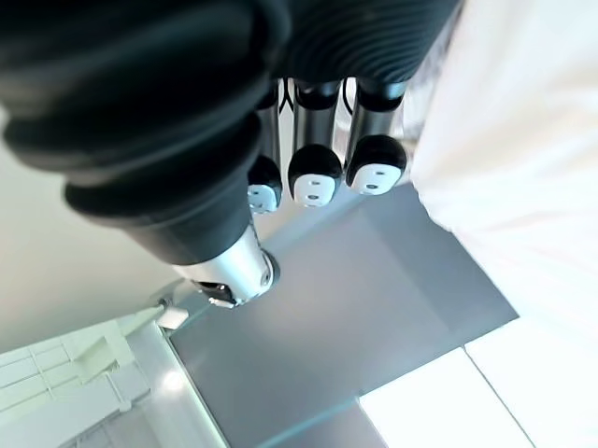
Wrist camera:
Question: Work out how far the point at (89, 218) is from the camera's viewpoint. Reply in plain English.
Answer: Looking through the camera, the point at (89, 218) is about 7 cm away.

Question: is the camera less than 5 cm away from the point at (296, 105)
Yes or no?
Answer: No.

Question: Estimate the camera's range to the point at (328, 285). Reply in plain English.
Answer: The camera is separated from the point at (328, 285) by 143 cm.

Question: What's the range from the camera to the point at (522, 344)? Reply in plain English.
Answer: The photo places the point at (522, 344) at a depth of 123 cm.

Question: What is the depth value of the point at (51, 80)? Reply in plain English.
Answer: The camera sees the point at (51, 80) at a depth of 4 cm.

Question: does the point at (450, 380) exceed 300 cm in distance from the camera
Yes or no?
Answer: No.

